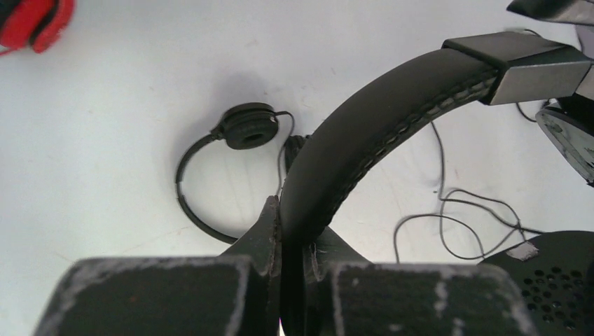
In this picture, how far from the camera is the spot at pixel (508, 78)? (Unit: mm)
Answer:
76
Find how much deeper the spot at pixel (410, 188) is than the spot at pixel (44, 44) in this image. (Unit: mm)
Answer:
127
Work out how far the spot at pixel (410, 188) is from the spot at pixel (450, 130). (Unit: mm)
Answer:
118
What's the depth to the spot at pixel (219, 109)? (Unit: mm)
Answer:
398
